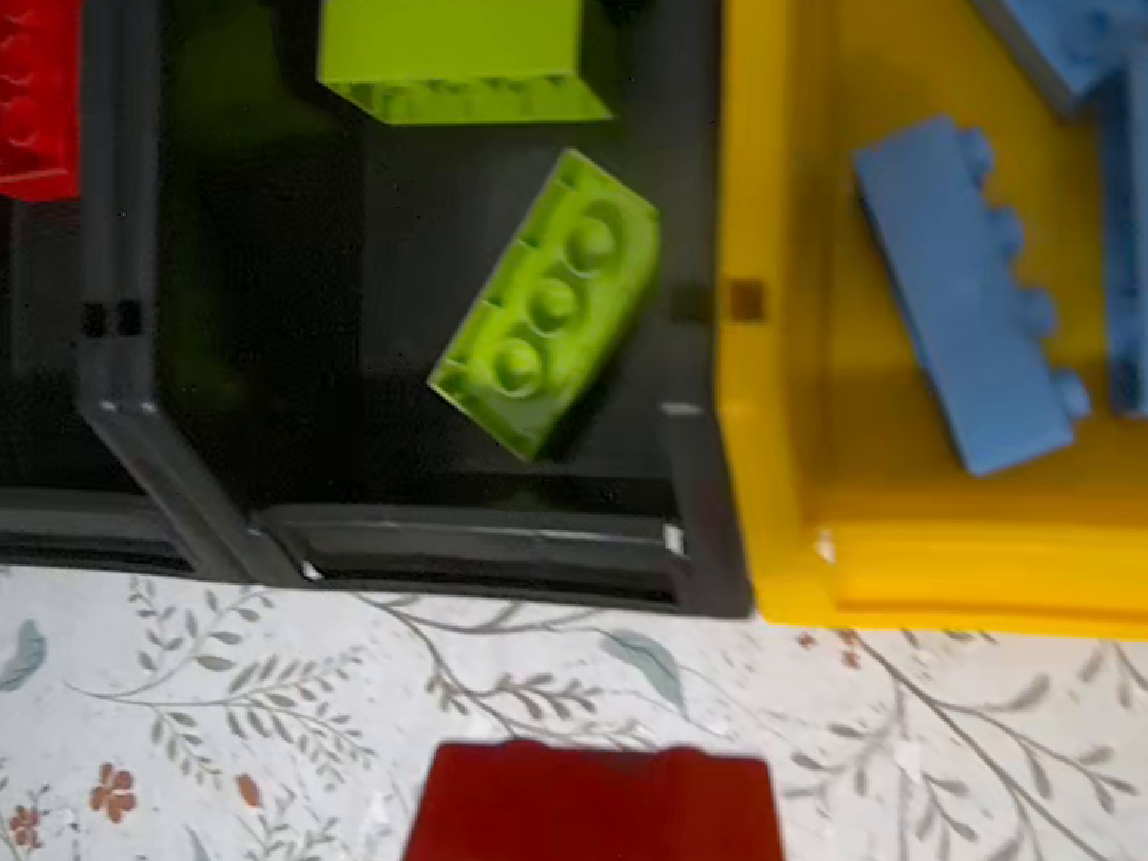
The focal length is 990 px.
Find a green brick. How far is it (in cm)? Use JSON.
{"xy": [553, 310], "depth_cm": 23.9}
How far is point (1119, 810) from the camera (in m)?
0.214
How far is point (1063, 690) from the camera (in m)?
0.217
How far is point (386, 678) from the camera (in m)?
0.266
